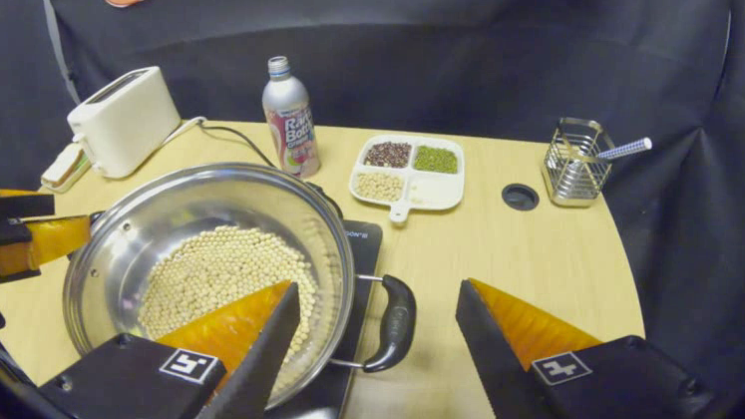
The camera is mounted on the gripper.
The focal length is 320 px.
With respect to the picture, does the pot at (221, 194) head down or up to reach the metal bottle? Up.
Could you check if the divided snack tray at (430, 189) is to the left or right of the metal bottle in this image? Right.
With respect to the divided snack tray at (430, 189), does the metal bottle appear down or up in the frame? Up.
